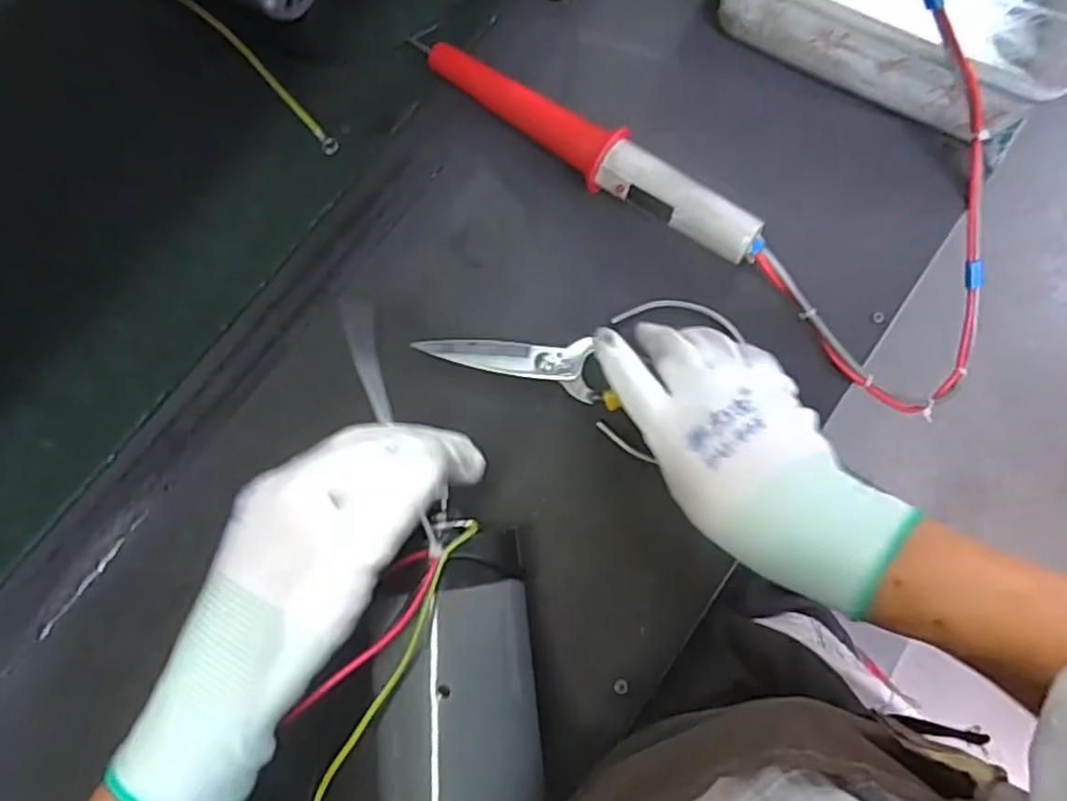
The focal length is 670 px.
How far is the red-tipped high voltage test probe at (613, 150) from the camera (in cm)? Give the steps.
Edges: (431, 45), (753, 262)
Real size ≈ 25.2 cm
Size in the image = sqrt((753 - 431)^2 + (262 - 45)^2) = 388 px
Depth = focal length * real size / size in the image = 670 * 25.2 / 388 = 43.5 cm
